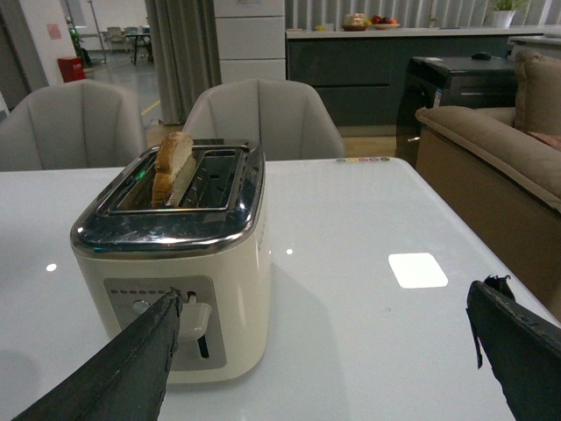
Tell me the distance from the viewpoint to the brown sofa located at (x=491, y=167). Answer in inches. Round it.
48 in.

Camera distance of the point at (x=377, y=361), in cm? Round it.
38 cm.

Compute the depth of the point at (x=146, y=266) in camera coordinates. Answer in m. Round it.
0.25 m.

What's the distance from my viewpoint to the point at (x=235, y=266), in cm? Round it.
27 cm.

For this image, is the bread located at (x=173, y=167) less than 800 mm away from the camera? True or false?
True.

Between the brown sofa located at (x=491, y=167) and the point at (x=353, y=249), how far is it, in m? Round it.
0.92 m.

